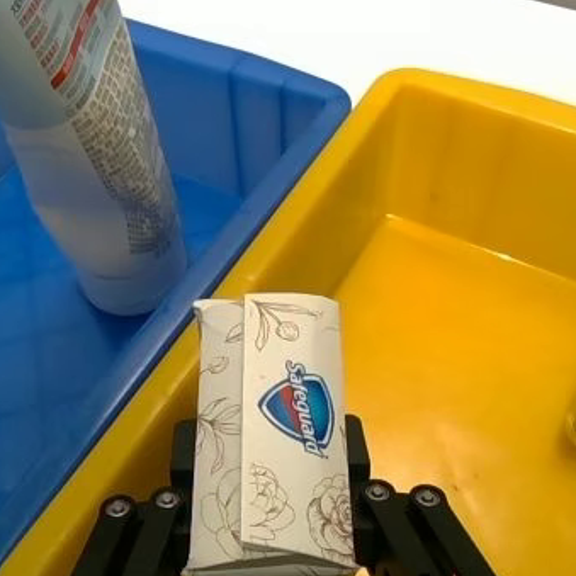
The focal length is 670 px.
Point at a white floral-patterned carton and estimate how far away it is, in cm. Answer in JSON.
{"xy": [271, 513], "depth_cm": 14.3}
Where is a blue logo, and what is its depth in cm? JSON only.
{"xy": [298, 406], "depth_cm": 15.3}
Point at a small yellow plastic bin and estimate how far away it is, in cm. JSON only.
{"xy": [483, 225], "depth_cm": 27.1}
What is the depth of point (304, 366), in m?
0.157
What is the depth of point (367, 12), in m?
0.384
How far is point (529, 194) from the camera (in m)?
0.249
